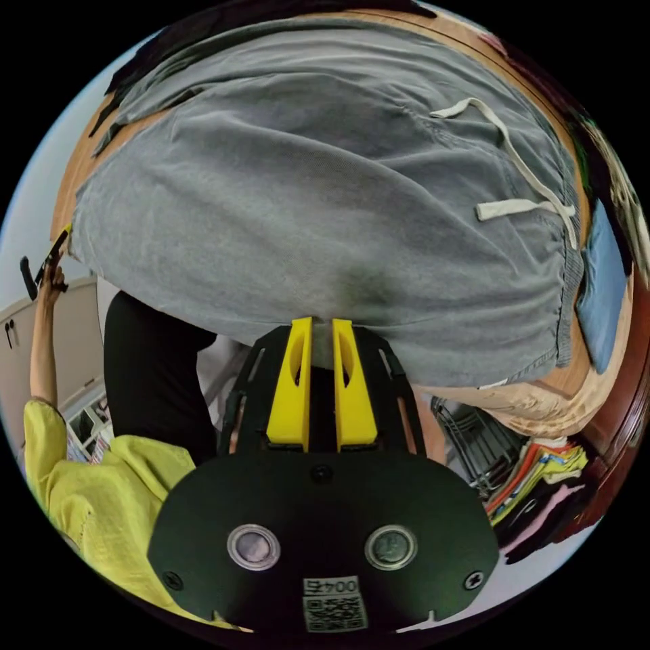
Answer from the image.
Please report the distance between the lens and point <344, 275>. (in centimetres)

13.9

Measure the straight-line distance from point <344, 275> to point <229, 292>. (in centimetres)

9.9

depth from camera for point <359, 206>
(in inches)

4.8

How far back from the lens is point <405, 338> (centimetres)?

14.5

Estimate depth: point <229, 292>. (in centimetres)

14.8

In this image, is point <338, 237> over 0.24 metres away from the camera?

No

